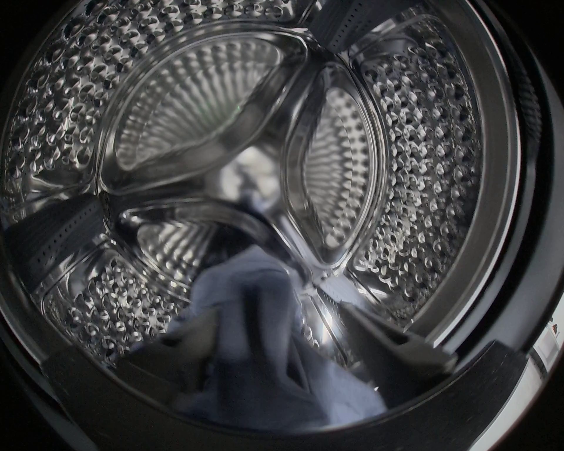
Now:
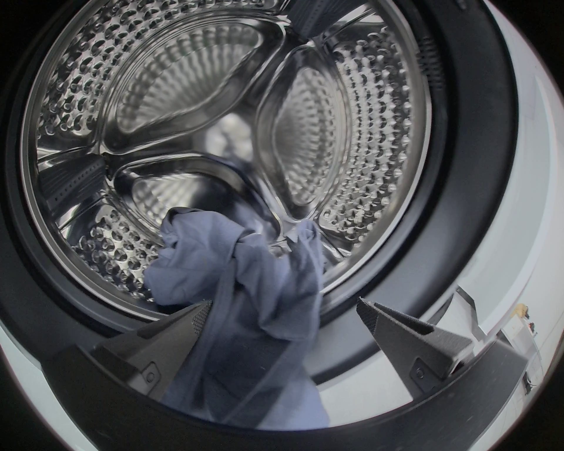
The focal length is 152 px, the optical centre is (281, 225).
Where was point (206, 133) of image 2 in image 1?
[221, 172]
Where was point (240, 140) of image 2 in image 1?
[261, 177]
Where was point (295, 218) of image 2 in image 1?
[325, 263]
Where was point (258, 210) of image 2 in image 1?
[283, 256]
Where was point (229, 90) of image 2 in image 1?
[247, 118]
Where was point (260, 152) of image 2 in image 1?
[288, 192]
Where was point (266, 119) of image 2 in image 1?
[294, 154]
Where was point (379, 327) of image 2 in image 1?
on the gripper
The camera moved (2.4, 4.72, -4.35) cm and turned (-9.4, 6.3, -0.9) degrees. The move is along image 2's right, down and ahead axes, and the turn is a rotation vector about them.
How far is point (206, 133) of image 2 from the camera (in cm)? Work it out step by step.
Match in image 1: (221, 172)
Lens distortion: too large to triangulate
Estimated depth ≈ 20.3 cm
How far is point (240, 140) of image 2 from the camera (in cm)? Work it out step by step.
Match in image 1: (261, 177)
Lens distortion: too large to triangulate
Estimated depth ≈ 22.3 cm
